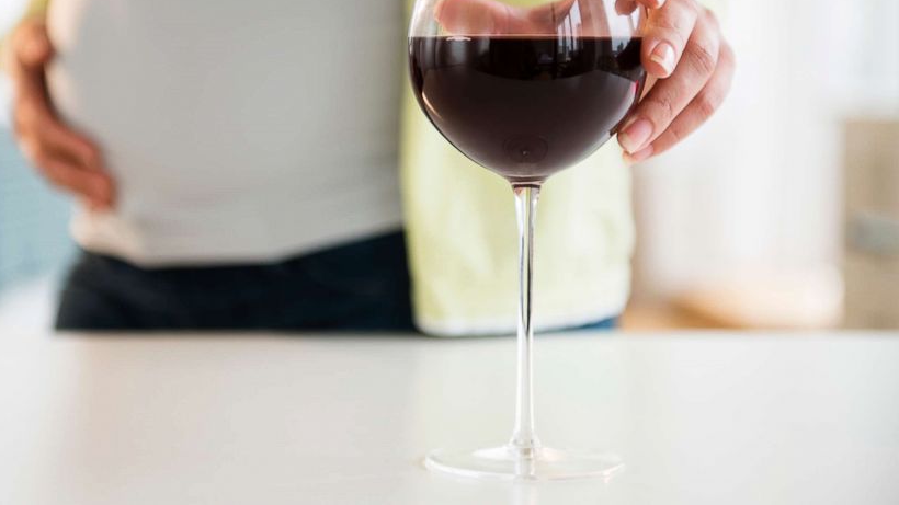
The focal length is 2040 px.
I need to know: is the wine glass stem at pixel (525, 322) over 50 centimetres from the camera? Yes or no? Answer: Yes
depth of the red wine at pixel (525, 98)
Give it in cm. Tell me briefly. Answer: The red wine at pixel (525, 98) appears at a camera distance of 83.5 centimetres.
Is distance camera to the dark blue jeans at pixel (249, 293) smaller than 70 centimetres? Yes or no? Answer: No
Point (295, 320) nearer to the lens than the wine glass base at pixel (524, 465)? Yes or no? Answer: No
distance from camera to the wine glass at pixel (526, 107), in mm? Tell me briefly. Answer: The z-distance from the camera to the wine glass at pixel (526, 107) is 839 millimetres.
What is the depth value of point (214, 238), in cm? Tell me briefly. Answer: In camera coordinates, point (214, 238) has a depth of 127.5 centimetres.
